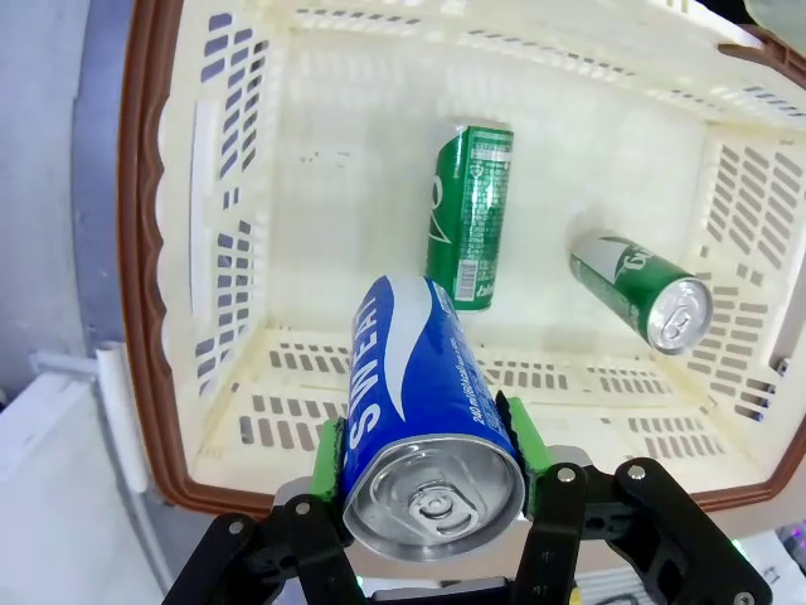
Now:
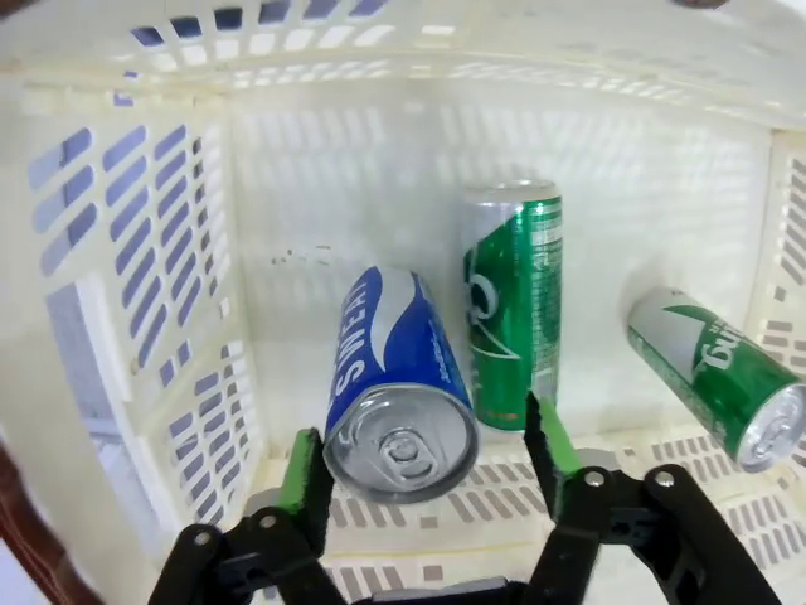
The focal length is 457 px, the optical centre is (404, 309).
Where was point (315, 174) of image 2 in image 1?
[347, 99]
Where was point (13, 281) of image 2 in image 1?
[190, 70]
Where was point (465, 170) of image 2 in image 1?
[457, 111]
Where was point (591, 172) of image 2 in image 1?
[551, 129]
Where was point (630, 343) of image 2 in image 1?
[572, 272]
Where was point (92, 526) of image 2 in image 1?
[175, 252]
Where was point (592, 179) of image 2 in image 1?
[552, 134]
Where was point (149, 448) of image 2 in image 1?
[208, 239]
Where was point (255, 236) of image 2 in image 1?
[292, 138]
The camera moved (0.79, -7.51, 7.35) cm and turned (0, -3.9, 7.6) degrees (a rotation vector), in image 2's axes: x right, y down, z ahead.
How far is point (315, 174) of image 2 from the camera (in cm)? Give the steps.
Match in image 1: (347, 99)
Lens distortion: too large to triangulate
Estimated depth ≈ 24.0 cm
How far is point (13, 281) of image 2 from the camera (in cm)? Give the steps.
Match in image 1: (190, 70)
Lens distortion: too large to triangulate
Estimated depth ≈ 7.9 cm
